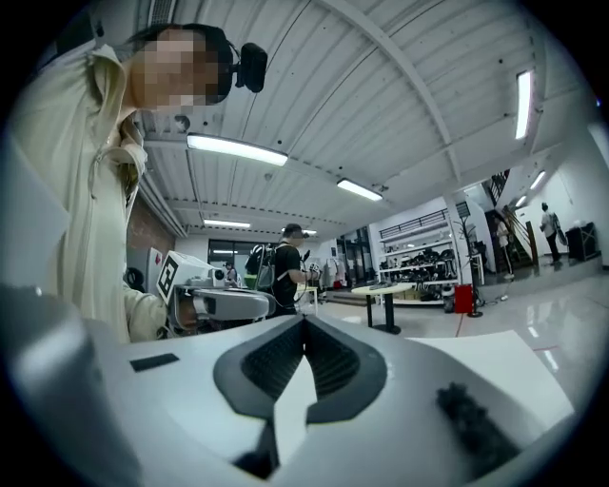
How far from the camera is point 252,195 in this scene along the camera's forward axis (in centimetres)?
291.5

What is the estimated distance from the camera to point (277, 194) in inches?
117.21

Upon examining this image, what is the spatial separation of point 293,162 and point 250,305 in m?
2.336

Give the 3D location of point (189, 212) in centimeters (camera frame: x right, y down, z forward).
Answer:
(-301.8, -81.8, 309.4)

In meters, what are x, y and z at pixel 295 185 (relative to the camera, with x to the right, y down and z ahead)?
(-0.208, -1.163, 2.702)

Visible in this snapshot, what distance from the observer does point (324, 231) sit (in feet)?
16.407

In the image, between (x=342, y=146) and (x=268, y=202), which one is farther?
(x=268, y=202)

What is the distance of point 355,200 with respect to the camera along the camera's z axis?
336.2 cm

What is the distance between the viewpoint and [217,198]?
9.252 ft

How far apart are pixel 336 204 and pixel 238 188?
2.313m

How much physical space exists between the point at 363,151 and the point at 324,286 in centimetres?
499.9

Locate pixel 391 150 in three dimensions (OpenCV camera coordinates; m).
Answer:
(1.365, -1.492, 1.857)

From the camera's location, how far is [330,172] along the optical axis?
242.4 cm

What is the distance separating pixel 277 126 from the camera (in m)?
1.468

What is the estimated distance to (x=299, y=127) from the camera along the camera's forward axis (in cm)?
151.4

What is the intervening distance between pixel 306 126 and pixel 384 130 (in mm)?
1069

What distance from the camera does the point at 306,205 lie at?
3555mm

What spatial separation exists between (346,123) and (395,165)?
1349 millimetres

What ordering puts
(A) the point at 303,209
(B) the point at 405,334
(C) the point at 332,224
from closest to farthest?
(B) the point at 405,334 < (A) the point at 303,209 < (C) the point at 332,224

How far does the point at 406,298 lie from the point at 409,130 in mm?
3373

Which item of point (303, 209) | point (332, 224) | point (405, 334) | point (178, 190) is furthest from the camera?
point (332, 224)

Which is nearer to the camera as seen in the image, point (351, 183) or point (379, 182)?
point (351, 183)

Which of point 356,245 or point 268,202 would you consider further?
point 356,245
